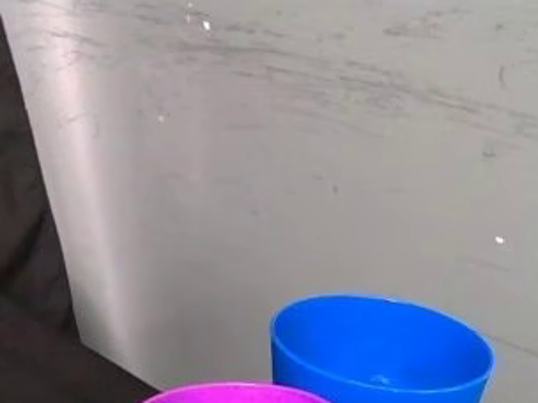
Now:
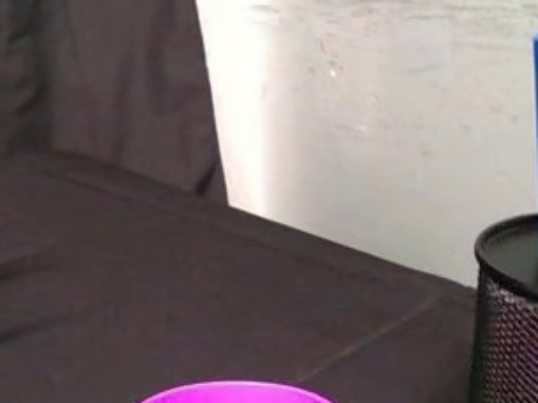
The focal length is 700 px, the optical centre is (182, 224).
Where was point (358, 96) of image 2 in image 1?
[186, 145]
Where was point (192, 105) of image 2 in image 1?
[13, 151]
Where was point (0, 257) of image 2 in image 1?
out of view
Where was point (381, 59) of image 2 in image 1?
[206, 111]
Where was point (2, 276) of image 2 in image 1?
out of view
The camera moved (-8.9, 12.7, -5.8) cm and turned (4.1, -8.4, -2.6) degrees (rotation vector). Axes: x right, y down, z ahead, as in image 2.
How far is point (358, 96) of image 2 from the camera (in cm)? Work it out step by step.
Same point in image 1: (186, 145)
Lens distortion: small
Without the rotation = (186, 145) rotated by (-4.1, 8.4, 2.6) degrees = (292, 197)
Shift in y = 197 − 96 = 101 px
Pixels from centre = 197 − 224 = -27 px
Depth = (focal length × move down − pixels from centre × move ahead) / shift = (700 × 12.7 − (-27) × (-5.8)) / 101 = (8890 − 156.6) / 101 = 8733.4 / 101 = 86.5 cm
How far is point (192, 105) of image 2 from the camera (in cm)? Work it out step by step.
Same point in image 1: (13, 151)
Lens distortion: small
Without the rotation = (13, 151) rotated by (-4.1, 8.4, 2.6) degrees = (121, 197)
Shift in y = 197 − 105 = 92 px
Pixels from centre = 197 − 224 = -27 px
Depth = (focal length × move down − pixels from centre × move ahead) / shift = (700 × 12.7 − (-27) × (-5.8)) / 92 = (8890 − 156.6) / 92 = 8733.4 / 92 = 94.9 cm
